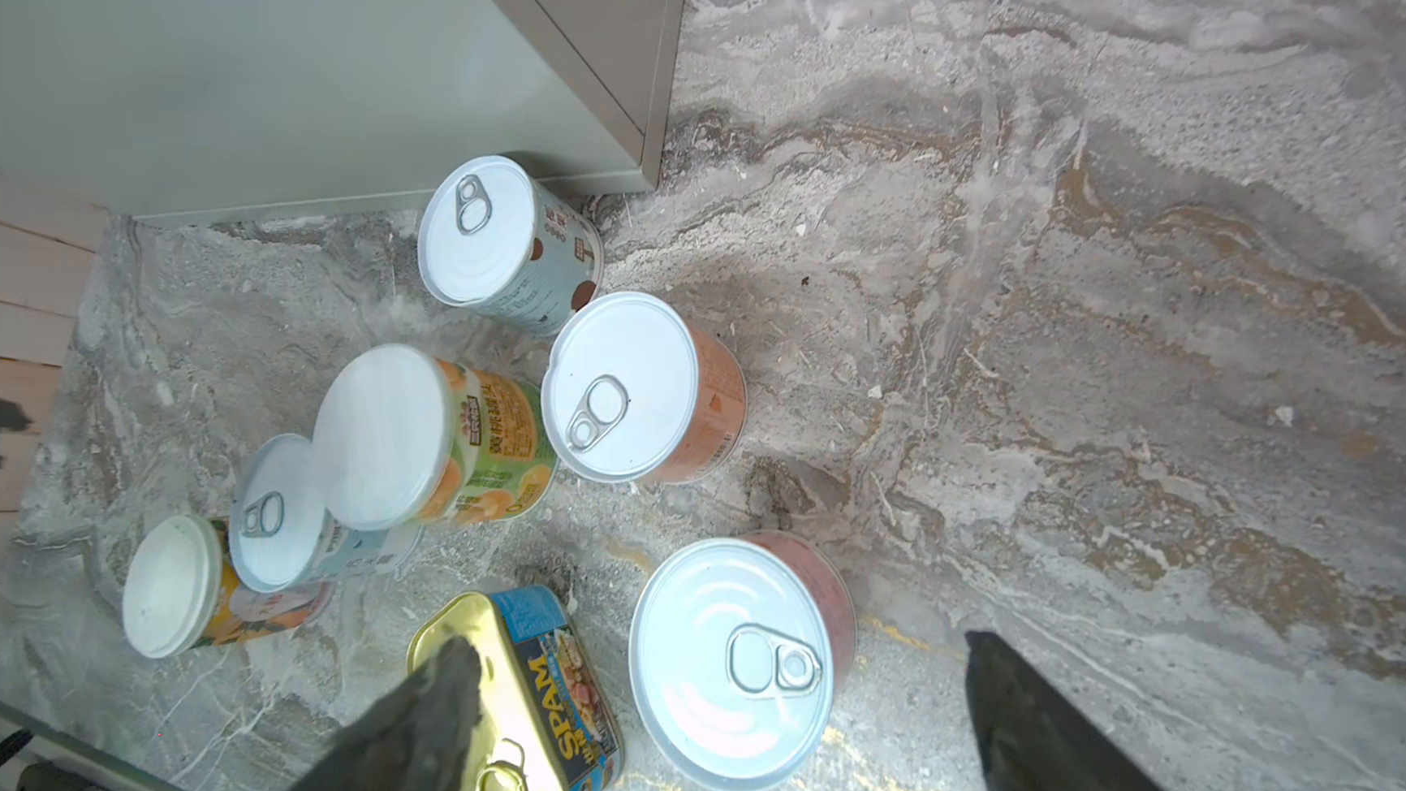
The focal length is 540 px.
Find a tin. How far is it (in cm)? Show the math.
Pixel: (509, 250)
Edge pixels: (463, 307), (553, 195)
Size in pixels = √((553 − 463)² + (307 − 195)²) = 144 px
True size ≈ 6.9 cm
Distance from the camera = focal length × true size ÷ size in pixels = 540 × 6.9 ÷ 144 = 25.9 cm
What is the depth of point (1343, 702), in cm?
17.7
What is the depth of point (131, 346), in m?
0.487
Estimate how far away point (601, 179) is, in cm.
31.0
